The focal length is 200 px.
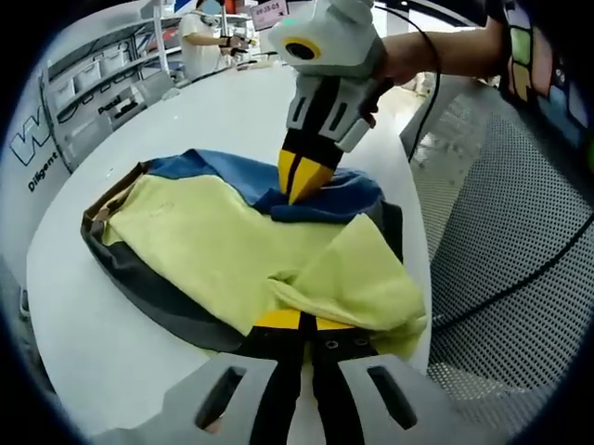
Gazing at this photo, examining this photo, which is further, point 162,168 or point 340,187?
point 162,168

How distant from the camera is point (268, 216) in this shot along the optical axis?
170mm

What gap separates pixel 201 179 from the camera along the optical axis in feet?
0.639

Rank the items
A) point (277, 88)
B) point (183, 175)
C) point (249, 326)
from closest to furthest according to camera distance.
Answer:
point (249, 326), point (183, 175), point (277, 88)

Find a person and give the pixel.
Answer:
(207, 42)

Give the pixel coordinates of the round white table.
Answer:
[111,362]

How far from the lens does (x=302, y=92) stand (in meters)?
0.157

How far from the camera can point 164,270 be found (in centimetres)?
12.8

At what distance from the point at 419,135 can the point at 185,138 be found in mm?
427

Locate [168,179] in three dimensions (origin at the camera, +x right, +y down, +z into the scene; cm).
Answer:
(-17.6, -5.6, 21.2)

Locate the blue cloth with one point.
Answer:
[325,199]

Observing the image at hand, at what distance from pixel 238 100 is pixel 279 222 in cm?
45.3

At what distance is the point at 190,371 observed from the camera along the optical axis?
9.2 centimetres

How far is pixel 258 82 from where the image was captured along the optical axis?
24.08 inches

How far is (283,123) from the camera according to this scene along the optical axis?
0.309 meters

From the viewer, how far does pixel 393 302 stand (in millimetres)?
83

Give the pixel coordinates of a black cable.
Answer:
[431,103]

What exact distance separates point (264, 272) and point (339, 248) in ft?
0.183

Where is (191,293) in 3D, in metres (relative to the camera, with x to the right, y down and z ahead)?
(-0.079, 0.052, 0.120)

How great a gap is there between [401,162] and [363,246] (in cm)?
18.5

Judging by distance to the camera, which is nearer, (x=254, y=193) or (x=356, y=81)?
(x=356, y=81)
